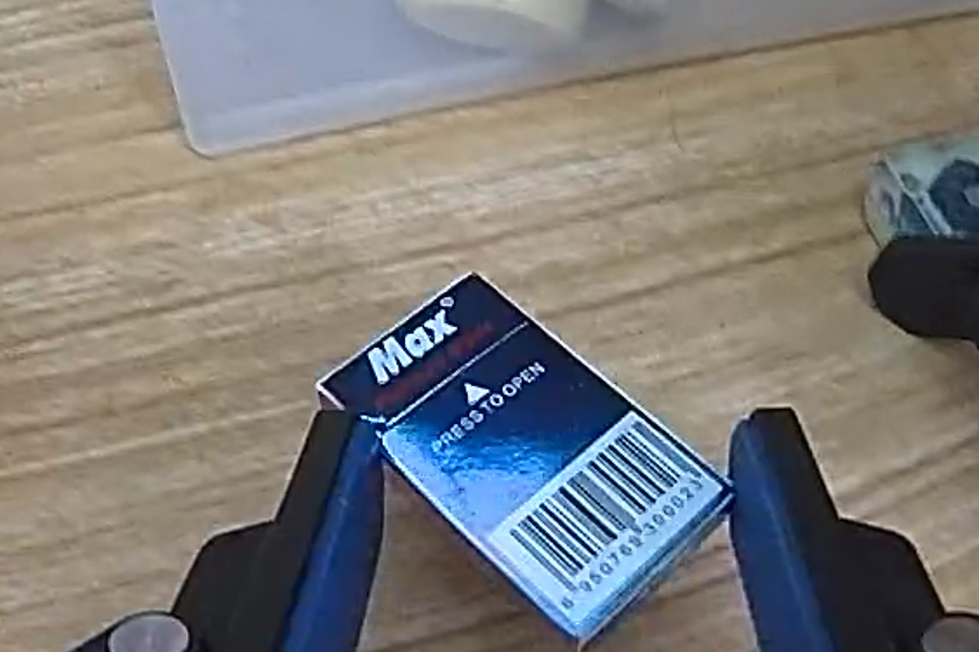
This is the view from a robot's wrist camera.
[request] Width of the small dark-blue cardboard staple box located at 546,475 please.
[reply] 2.6 cm.
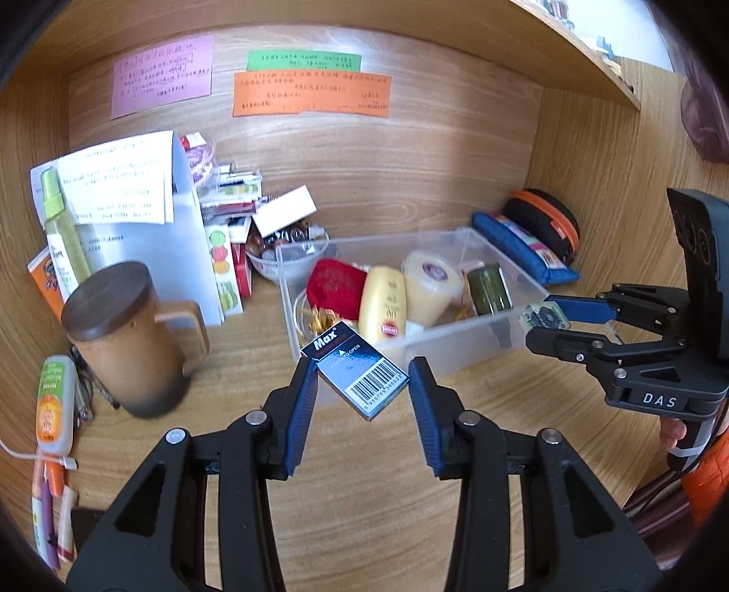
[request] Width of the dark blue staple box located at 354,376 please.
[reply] 2.7 cm.
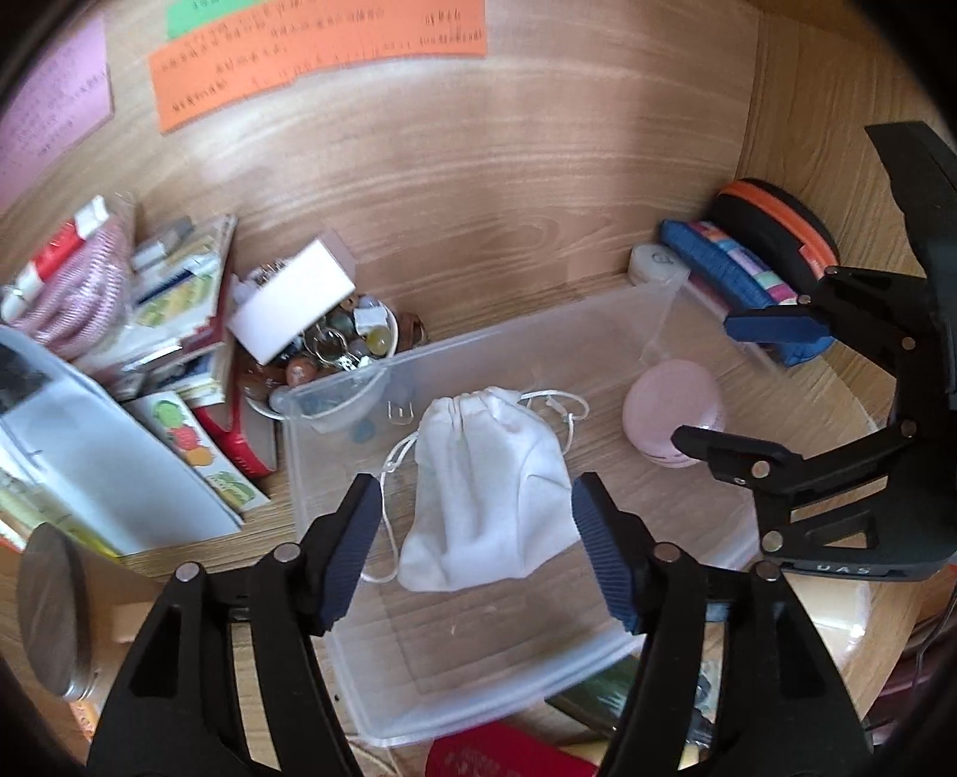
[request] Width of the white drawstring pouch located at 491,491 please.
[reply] 7.7 cm.
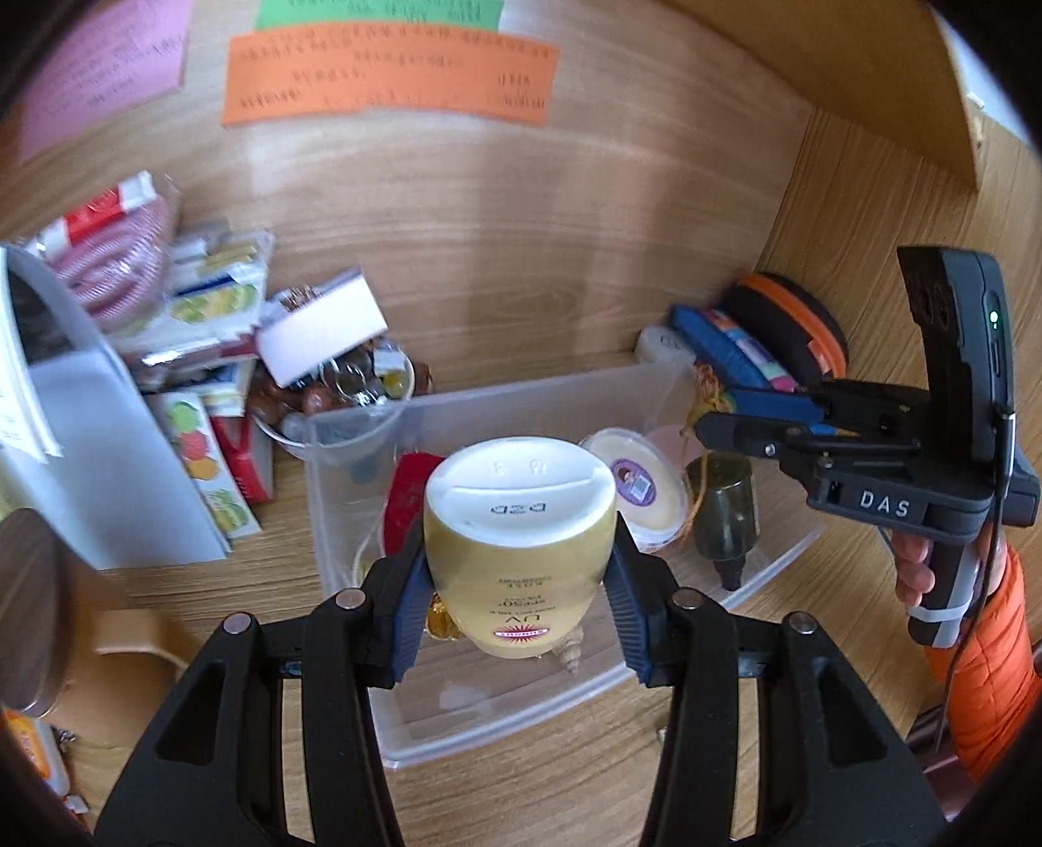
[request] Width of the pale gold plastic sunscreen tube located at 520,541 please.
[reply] 4.8 cm.
